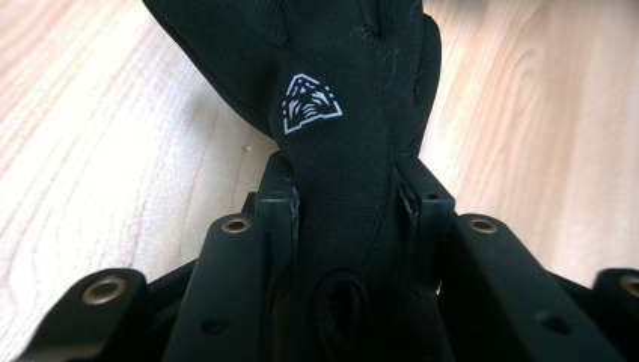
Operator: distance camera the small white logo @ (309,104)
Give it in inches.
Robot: 3.6 in
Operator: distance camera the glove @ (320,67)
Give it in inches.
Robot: 3.7 in
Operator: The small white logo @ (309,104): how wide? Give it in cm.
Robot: 1.4 cm
